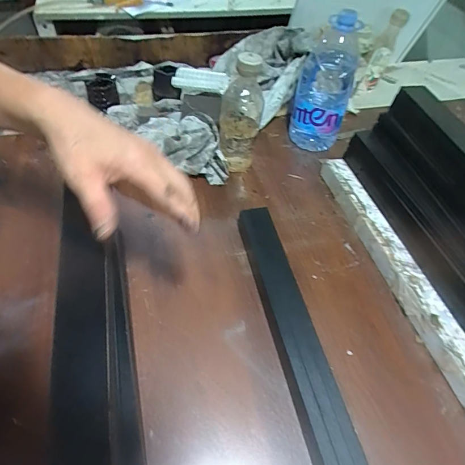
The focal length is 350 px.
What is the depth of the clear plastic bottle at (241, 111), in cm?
61.6
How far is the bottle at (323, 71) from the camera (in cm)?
65.6
